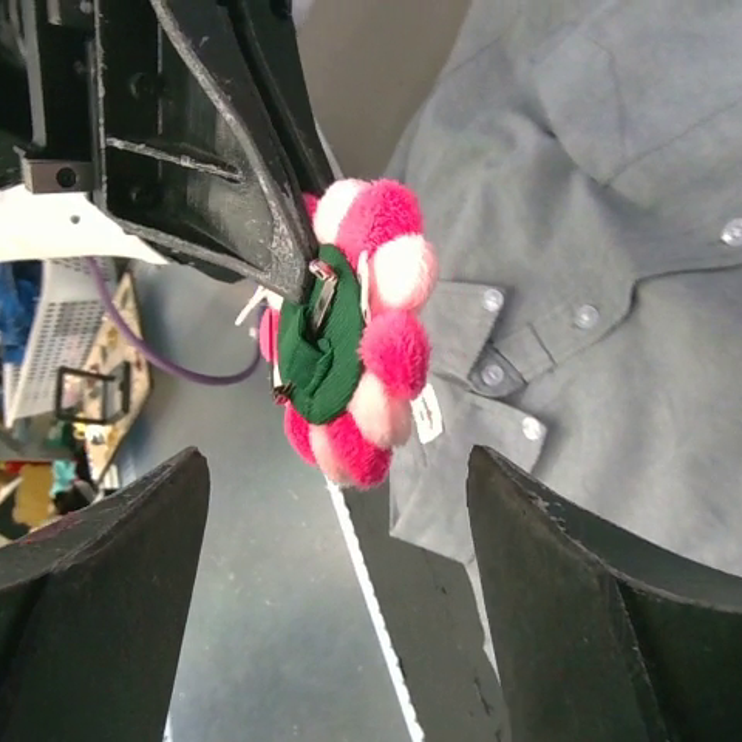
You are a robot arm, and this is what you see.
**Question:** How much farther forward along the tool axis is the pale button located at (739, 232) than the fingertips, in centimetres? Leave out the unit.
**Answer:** 12.5

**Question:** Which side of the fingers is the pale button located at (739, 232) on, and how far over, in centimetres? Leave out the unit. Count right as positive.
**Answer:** 16.6

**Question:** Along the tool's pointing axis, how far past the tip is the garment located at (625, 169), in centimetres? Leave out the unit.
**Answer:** 17.5

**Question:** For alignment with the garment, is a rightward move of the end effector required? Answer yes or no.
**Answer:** Yes.

